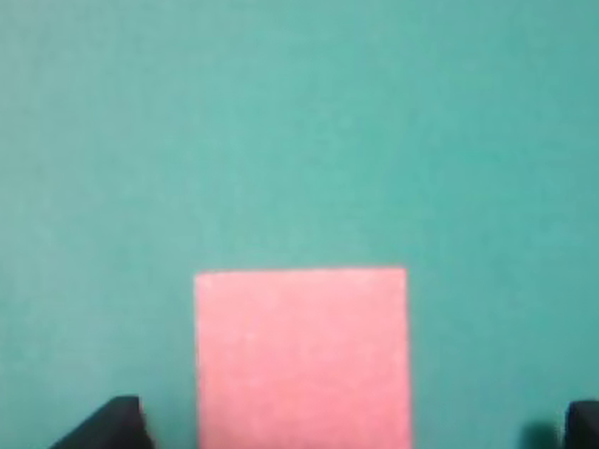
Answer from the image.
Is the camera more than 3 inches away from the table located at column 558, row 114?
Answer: Yes.
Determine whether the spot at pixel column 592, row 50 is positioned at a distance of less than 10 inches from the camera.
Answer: Yes.
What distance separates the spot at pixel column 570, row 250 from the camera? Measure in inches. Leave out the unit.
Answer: 5.4
